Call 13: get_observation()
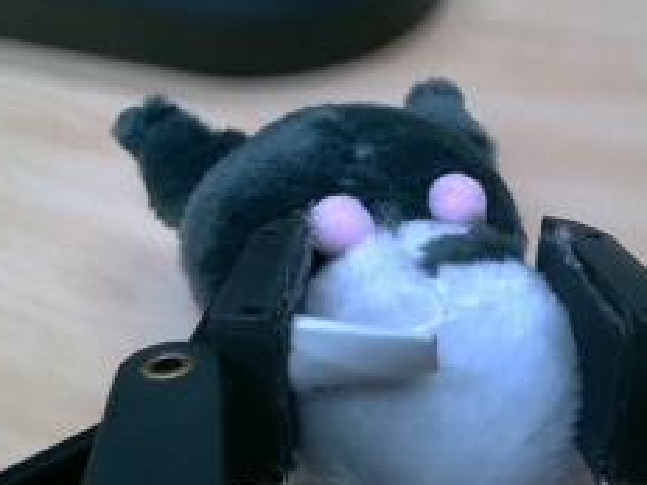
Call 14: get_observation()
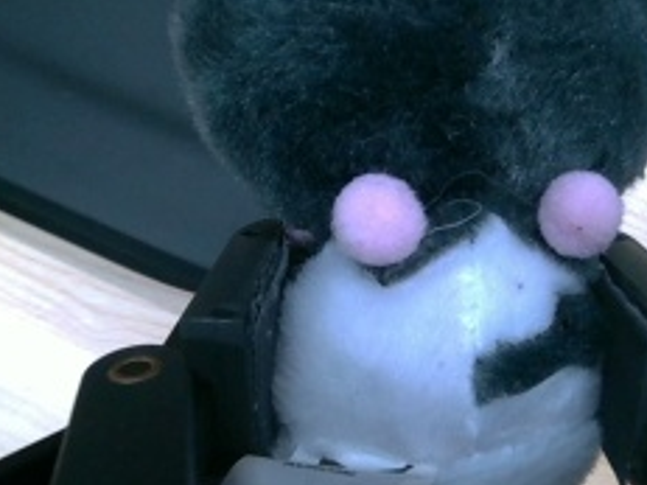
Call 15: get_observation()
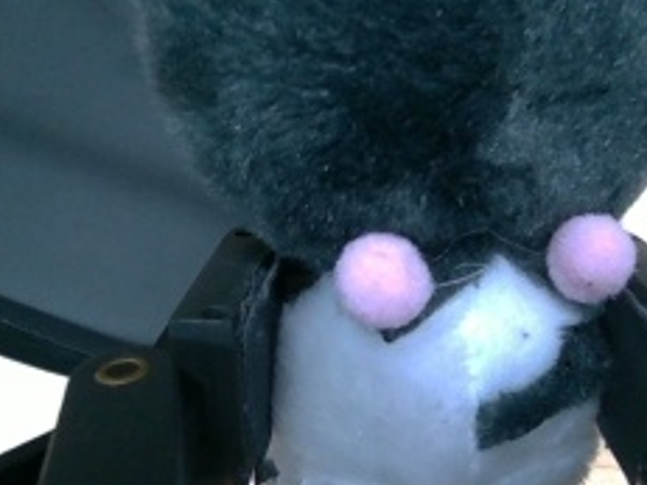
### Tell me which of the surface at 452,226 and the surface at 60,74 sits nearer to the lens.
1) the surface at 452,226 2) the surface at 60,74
1

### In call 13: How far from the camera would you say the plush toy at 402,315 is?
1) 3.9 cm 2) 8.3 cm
2

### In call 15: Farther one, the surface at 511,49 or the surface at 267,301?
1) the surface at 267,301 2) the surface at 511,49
1

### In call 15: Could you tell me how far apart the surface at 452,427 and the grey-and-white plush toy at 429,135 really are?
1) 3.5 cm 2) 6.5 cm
1

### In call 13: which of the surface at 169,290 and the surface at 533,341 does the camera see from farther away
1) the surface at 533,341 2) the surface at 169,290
2

